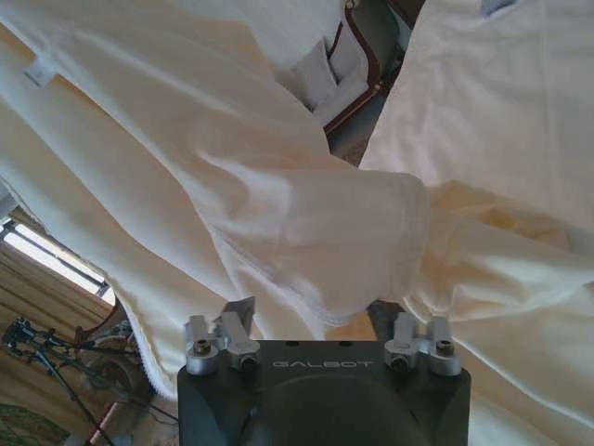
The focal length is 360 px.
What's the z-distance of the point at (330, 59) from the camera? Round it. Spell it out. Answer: three hundred five centimetres
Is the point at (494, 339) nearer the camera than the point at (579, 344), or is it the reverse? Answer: the point at (579, 344)
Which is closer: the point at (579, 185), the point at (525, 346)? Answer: the point at (525, 346)
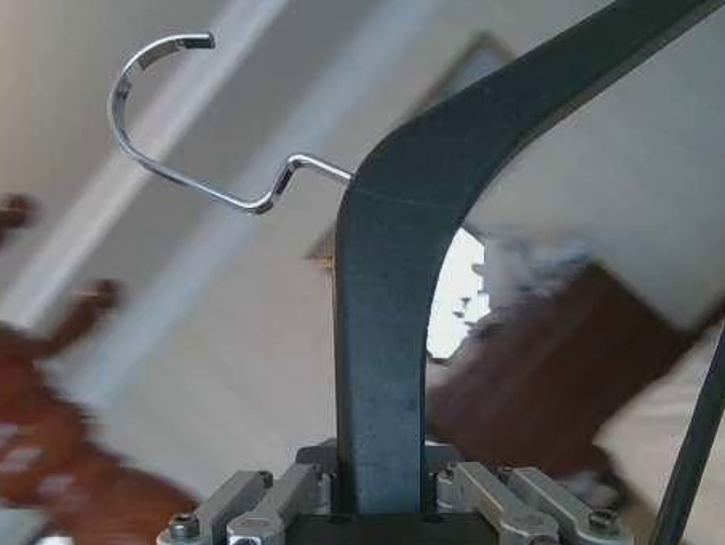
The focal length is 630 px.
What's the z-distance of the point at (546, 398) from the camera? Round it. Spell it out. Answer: two hundred sixty-one centimetres
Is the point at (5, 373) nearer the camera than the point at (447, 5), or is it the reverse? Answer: the point at (5, 373)
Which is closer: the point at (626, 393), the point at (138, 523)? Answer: the point at (138, 523)
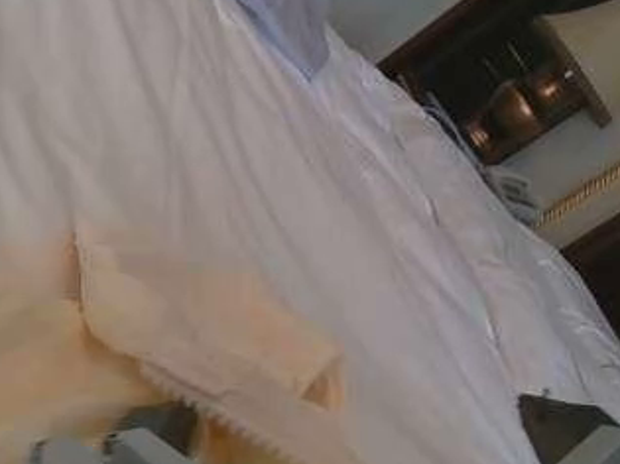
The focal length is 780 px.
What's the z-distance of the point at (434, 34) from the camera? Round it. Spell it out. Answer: three hundred sixty-nine centimetres
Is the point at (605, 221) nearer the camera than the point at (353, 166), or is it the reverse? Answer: the point at (353, 166)
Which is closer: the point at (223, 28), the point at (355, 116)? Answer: the point at (223, 28)
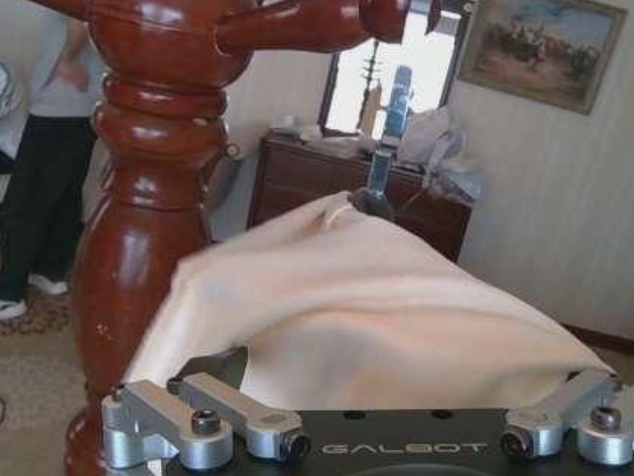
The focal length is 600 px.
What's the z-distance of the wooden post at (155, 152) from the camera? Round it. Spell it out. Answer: thirty-two centimetres
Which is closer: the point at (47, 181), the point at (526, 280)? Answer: the point at (47, 181)
